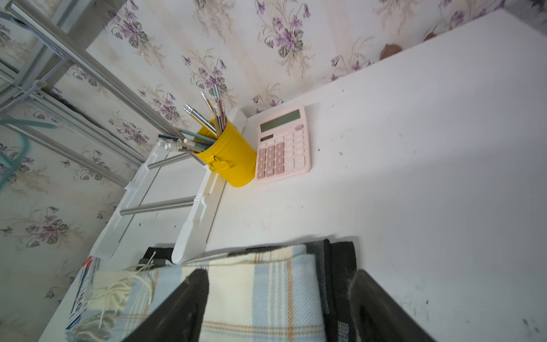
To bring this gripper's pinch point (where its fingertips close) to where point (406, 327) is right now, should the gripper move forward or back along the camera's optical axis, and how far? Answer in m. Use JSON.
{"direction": "back", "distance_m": 0.036}

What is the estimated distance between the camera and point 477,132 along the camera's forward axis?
24.7 centimetres

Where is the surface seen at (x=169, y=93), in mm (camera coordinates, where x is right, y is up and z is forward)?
(-328, 222, 592)

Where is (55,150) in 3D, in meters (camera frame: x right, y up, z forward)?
(-0.551, 0.045, 0.480)

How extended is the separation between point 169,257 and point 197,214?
10.4cm

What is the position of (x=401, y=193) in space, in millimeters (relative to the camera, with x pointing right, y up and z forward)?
(167, -29, 253)

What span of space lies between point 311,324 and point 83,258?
81.6 cm

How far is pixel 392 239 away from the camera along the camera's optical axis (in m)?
0.232

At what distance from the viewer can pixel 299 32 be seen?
0.434 m

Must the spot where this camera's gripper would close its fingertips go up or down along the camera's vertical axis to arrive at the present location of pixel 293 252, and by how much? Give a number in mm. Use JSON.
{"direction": "down", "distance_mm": 52}

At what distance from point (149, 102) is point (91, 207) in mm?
414

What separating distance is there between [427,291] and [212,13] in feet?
1.899

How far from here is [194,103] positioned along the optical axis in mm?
605

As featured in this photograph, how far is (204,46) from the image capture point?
0.480 metres

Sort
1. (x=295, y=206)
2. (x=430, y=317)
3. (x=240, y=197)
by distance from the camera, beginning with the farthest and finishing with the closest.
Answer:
(x=240, y=197), (x=295, y=206), (x=430, y=317)

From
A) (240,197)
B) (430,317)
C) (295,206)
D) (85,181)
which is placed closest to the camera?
(430,317)

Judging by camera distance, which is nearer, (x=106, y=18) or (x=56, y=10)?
(x=56, y=10)

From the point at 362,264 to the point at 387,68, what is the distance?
0.358 metres

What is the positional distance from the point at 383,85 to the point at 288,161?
22.8 cm

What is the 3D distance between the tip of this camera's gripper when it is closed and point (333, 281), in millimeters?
171

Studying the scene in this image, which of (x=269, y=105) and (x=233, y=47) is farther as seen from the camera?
(x=269, y=105)

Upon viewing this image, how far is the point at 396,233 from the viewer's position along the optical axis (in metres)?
0.233

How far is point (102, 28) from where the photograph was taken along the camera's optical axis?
0.474 meters

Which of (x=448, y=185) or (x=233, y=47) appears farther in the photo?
(x=233, y=47)

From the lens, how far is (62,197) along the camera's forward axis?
62.6cm

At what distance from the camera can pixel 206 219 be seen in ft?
1.268

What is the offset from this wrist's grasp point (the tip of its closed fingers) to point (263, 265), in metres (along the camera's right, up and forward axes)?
(-0.017, -0.073, 0.170)
